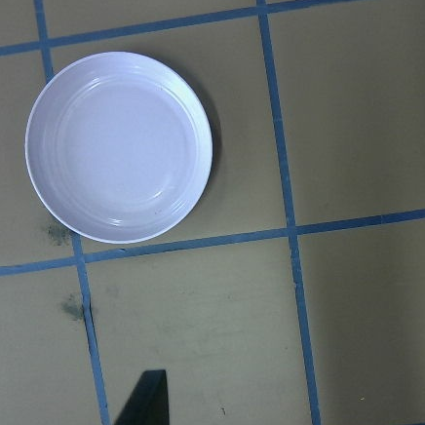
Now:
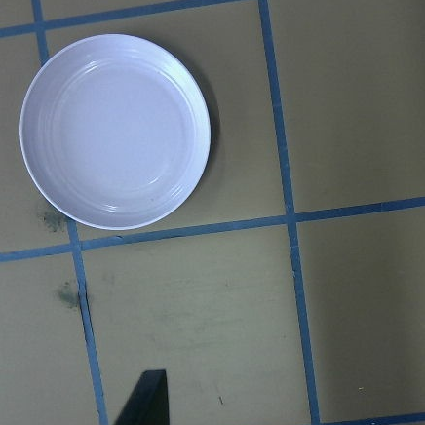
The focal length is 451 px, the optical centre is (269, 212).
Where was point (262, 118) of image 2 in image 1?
[263, 132]
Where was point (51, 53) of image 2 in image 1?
[55, 70]
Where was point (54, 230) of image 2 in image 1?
[58, 244]
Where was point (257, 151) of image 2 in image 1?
[259, 165]
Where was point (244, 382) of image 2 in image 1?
[246, 393]
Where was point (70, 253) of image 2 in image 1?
[74, 266]
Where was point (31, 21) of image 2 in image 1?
[36, 39]
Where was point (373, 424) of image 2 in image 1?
out of view
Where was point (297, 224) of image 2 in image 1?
[298, 237]
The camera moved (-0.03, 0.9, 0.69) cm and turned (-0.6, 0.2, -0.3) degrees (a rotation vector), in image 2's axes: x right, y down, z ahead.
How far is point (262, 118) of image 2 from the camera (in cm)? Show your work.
Match in image 1: (263, 132)
Lens distortion: small
With the camera's turn undone = (263, 132) rotated by (0.6, -0.2, 0.3) degrees = (262, 127)
Parallax in y = 127 - 118 = 9 px, too small to triangulate
Depth ≈ 48.0 cm
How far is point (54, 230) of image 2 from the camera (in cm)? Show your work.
Match in image 1: (58, 244)
Lens distortion: small
With the camera's turn undone = (58, 244) rotated by (0.6, -0.2, 0.3) degrees = (56, 238)
Parallax in y = 238 - 230 = 8 px, too small to triangulate
Depth ≈ 49.9 cm
